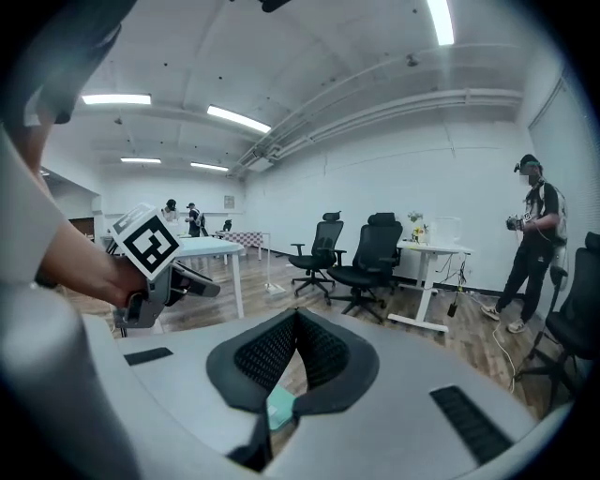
Between the surface at x=360, y=217 and the surface at x=207, y=218, which is at greater depth? Answer: surface at x=207, y=218
Compute the depth of the surface at x=407, y=187 in camera coordinates. Give it in metres. A rough figure will do. Digits only. Answer: 1.9
Please estimate how far the surface at x=407, y=187 lies from the surface at x=296, y=210. Give it in metres. A rough figure will do. Digits only. Answer: 2.5
